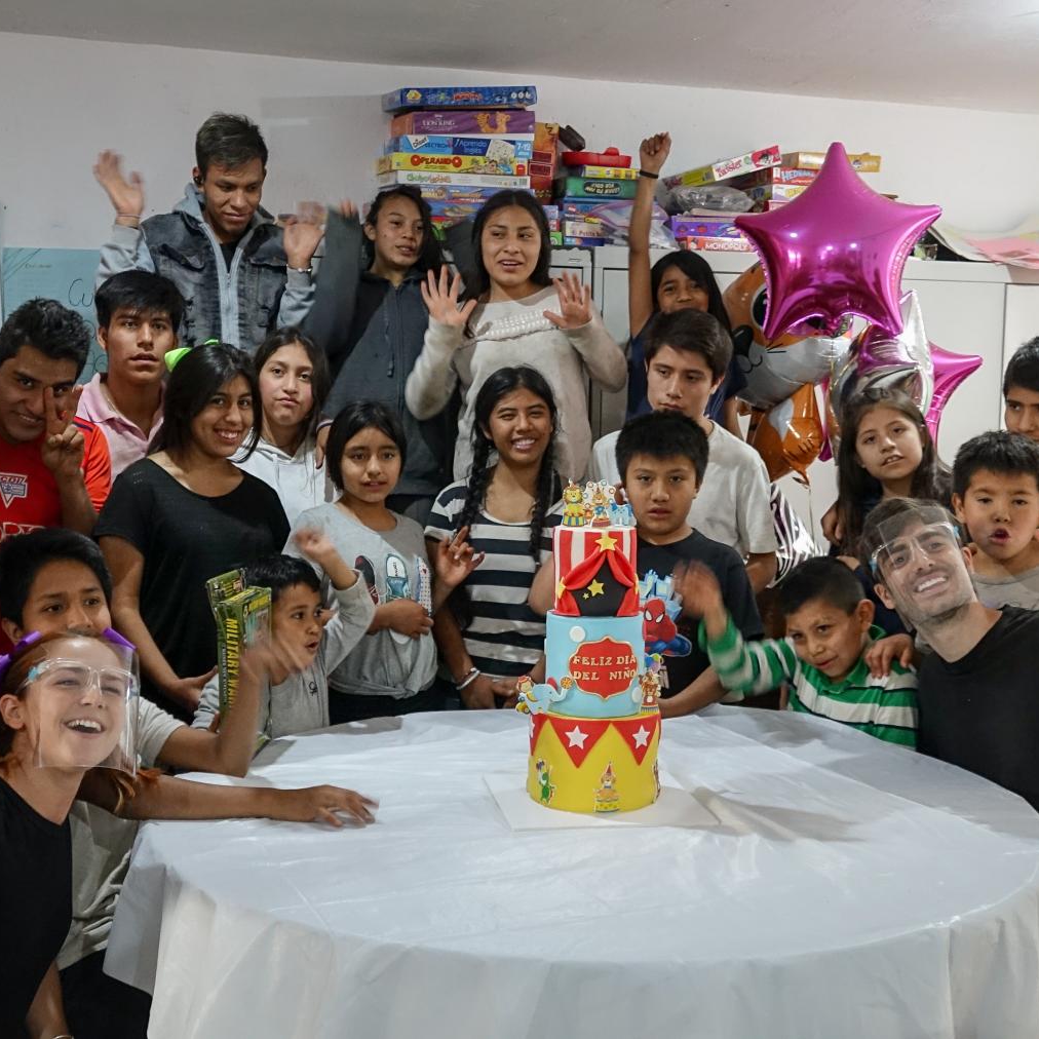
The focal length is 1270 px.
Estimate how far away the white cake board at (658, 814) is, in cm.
175.2
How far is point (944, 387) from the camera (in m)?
3.684
